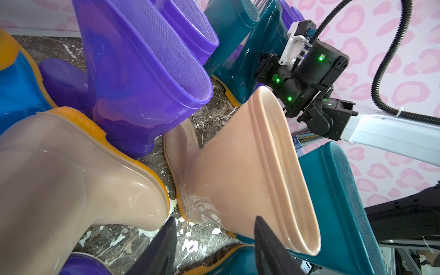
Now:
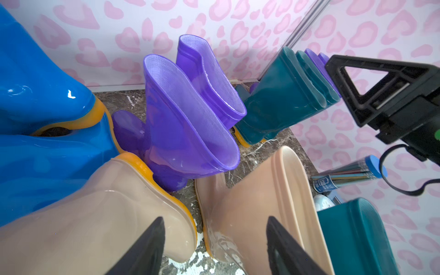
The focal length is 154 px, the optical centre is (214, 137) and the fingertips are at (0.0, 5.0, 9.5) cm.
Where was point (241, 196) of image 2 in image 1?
[215, 151]
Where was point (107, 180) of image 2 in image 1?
[33, 137]
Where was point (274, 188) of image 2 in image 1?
[252, 131]
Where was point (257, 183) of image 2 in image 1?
[233, 131]
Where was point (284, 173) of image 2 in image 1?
[263, 112]
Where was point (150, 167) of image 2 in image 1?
[101, 127]
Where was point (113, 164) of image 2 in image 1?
[42, 118]
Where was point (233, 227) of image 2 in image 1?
[209, 186]
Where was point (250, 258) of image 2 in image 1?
[228, 213]
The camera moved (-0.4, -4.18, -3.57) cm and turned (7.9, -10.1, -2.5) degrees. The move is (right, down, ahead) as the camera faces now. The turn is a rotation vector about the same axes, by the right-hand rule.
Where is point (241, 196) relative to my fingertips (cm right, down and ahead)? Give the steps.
In image 1: (215, 151)
Lens distortion: small, but non-square pixels can throw off triangulation
Estimated depth ~ 25.7 cm
Right of the camera ~ 4.5 cm
Down from the camera ~ 9.2 cm
From the fingertips = (right, down, depth) - fingertips = (4.5, 9.2, 25.7) - (0.0, 5.0, 9.5) = (4.5, 4.2, 16.2) cm
If I closed now, would that point be between the fingertips? no
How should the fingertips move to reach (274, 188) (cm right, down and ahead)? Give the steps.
In image 1: (252, 131)
Lens distortion: small, but non-square pixels can throw off triangulation
Estimated depth ~ 20.1 cm
Right of the camera ~ 7.8 cm
Down from the camera ~ 6.3 cm
From the fingertips = (right, down, depth) - fingertips = (7.8, 6.3, 20.1) - (0.0, 5.0, 9.5) = (7.8, 1.3, 10.6) cm
If I closed now, would that point be between the fingertips? no
